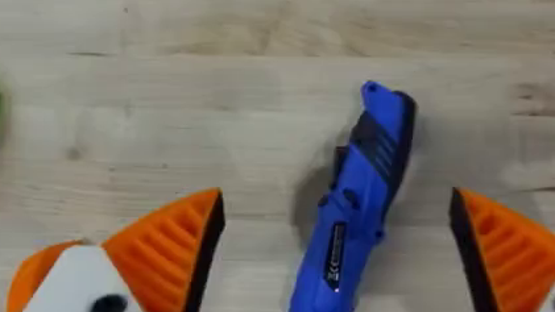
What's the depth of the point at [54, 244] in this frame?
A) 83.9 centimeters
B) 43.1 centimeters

B

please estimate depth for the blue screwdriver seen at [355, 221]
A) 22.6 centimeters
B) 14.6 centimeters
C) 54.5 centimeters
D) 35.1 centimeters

D

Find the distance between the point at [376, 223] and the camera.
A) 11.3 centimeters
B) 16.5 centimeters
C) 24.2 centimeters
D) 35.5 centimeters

D

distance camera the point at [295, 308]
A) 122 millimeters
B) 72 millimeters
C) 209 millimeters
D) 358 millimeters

D

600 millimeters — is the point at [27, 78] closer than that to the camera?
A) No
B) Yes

B

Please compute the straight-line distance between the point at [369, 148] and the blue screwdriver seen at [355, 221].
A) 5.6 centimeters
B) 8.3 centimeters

A

